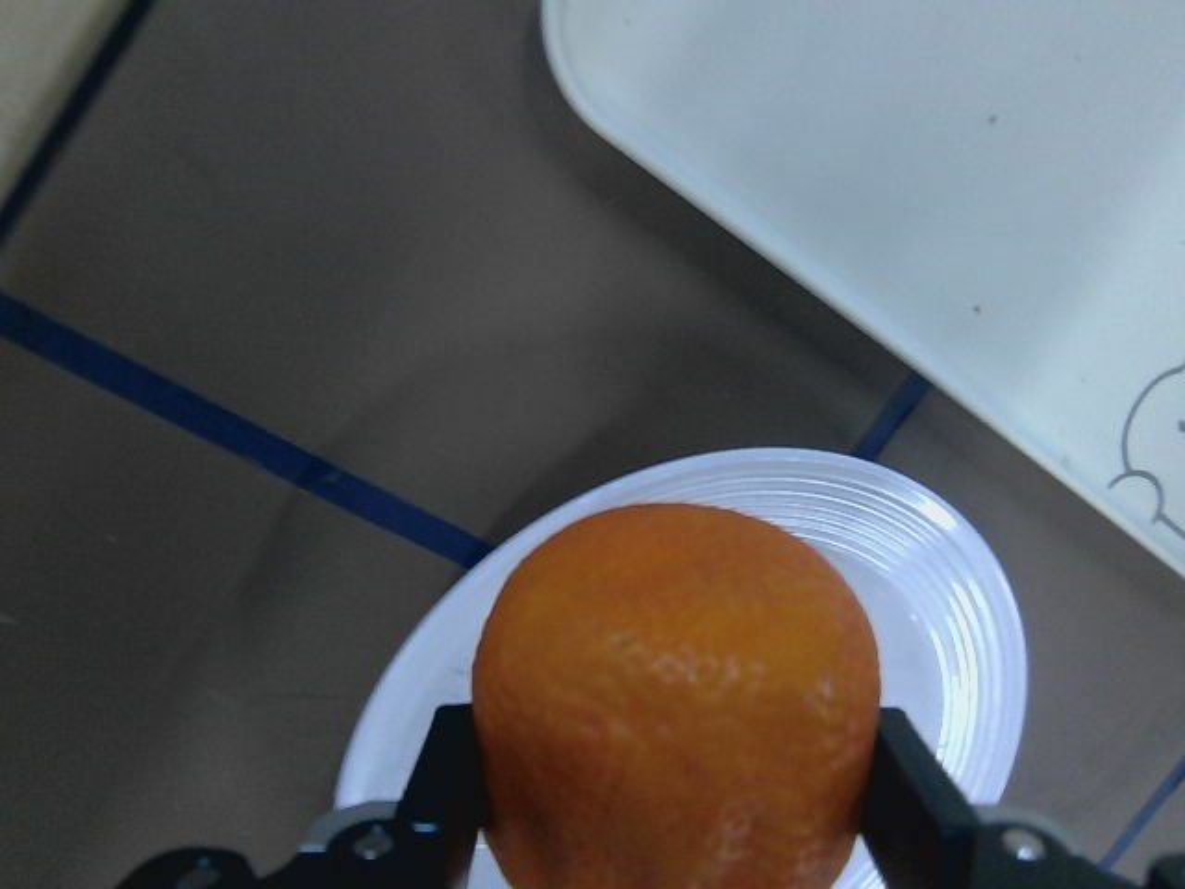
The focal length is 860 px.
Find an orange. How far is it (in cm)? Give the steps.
Location: (676, 675)
Edge pixels: (474, 696), (878, 696)
Span in pixels = 878 - 474 = 404 px
True span ≈ 6.6 cm
Depth = focal length × true span / span in pixels = 860 × 6.6 / 404 = 14.0 cm
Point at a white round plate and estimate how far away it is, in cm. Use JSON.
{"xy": [928, 582], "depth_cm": 26.7}
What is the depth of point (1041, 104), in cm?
25.8
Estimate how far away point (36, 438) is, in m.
0.21
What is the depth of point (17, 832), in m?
0.24
